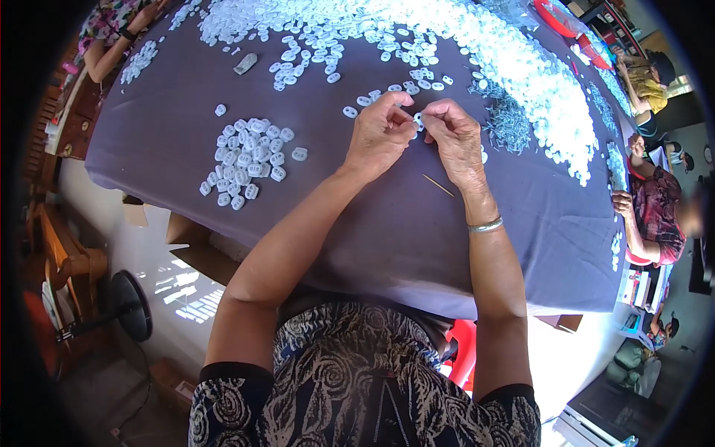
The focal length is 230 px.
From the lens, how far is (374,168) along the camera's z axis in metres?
0.255

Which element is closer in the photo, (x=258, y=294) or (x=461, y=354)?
(x=258, y=294)

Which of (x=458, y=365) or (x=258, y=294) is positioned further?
(x=458, y=365)

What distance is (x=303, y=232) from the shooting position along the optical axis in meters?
0.256

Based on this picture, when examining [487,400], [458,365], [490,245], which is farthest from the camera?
[458,365]

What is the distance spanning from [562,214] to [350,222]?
43.4cm

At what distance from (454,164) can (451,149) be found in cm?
1.9

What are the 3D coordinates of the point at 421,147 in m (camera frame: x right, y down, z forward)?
(0.077, -0.118, 0.318)

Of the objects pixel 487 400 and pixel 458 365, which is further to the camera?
pixel 458 365

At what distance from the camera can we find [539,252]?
34.9cm

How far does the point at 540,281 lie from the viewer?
35.4cm

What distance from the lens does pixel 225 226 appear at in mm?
307

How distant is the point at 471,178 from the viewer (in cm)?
26.5

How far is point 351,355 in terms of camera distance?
25.7cm

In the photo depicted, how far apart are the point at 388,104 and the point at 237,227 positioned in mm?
272

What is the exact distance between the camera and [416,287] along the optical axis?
0.338m

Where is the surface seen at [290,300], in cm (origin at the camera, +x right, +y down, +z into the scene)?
(-14.6, 13.6, 39.7)

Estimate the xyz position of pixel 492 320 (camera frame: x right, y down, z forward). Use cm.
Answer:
(18.3, 13.8, 28.6)

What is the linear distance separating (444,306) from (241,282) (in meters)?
0.331

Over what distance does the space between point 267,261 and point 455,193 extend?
0.279 meters

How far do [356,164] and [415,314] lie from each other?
305 mm

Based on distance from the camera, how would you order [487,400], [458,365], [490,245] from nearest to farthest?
[487,400], [490,245], [458,365]

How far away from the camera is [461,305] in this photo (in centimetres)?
36.8
